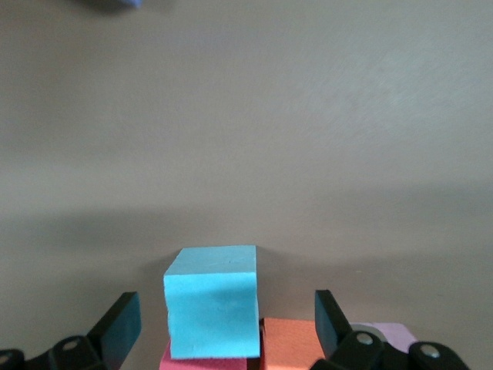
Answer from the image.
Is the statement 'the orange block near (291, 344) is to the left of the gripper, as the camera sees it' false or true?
False

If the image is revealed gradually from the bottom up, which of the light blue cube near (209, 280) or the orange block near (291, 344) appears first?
The orange block

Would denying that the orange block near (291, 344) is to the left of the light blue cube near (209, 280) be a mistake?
No

